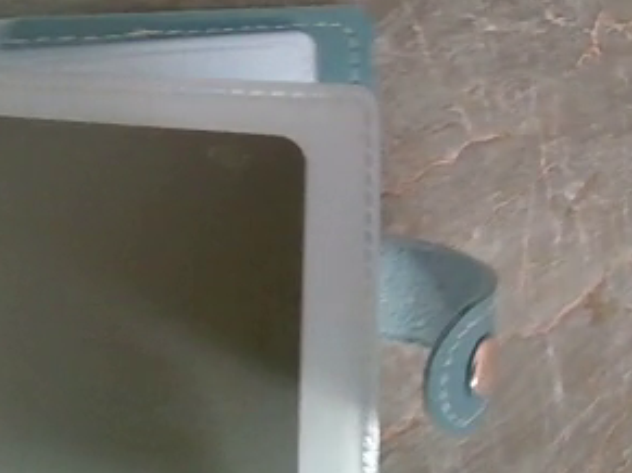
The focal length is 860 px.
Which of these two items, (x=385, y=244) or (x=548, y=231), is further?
(x=548, y=231)

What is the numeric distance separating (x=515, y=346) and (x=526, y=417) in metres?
0.024

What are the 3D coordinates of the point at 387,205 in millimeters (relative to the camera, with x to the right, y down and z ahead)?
(14, -6, 162)

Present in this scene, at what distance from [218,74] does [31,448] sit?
57 millimetres

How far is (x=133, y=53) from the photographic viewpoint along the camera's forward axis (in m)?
0.119

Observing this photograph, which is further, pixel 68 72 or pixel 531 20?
pixel 531 20

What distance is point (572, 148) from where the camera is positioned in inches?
7.62

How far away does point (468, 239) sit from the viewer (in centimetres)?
17.9

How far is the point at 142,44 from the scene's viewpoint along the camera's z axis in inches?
4.72

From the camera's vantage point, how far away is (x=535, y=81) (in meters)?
0.178

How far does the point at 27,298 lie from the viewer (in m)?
0.107

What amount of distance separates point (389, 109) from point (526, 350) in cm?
8.1

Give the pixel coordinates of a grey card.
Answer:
(90, 326)

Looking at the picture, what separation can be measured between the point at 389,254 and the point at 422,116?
0.090 feet

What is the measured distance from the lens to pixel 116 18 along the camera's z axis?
0.390ft

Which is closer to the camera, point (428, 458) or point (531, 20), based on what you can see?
point (531, 20)

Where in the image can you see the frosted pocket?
(339, 348)

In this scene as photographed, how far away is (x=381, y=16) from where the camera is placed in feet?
0.484

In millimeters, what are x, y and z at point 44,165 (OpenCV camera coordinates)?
(-31, -8, 102)
